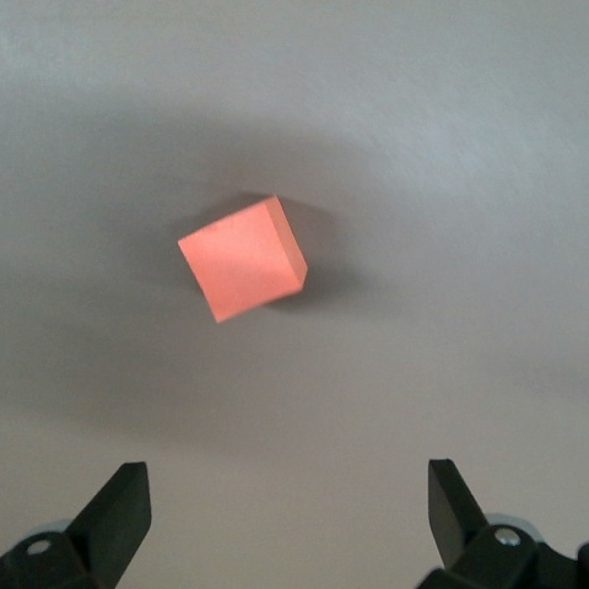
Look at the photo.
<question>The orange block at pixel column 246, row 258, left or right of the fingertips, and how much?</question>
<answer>The TCP must translate sideways to align with the orange block at pixel column 246, row 258, by 36 millimeters to the left.</answer>
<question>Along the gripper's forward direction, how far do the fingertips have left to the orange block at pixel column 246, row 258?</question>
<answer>In the gripper's forward direction, the gap from the tips to the orange block at pixel column 246, row 258 measures 150 millimeters.</answer>
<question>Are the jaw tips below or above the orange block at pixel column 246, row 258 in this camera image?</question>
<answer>The jaw tips appear below the orange block at pixel column 246, row 258 in the camera image.</answer>
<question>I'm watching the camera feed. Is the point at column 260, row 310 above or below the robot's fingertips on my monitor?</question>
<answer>In the picture, the point at column 260, row 310 is above the robot's fingertips.</answer>
